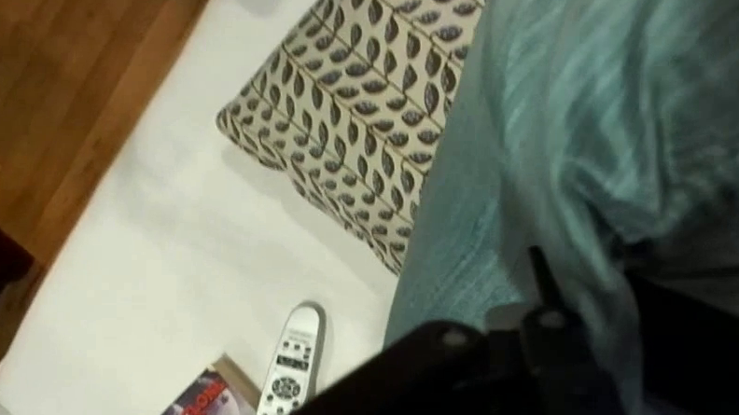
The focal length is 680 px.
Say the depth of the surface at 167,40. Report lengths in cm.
131.8cm
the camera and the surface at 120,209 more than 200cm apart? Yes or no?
no
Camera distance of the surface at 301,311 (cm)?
75.1cm
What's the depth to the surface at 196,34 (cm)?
77.7cm
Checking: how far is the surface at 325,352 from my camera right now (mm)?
757mm
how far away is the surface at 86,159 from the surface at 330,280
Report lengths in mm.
836mm
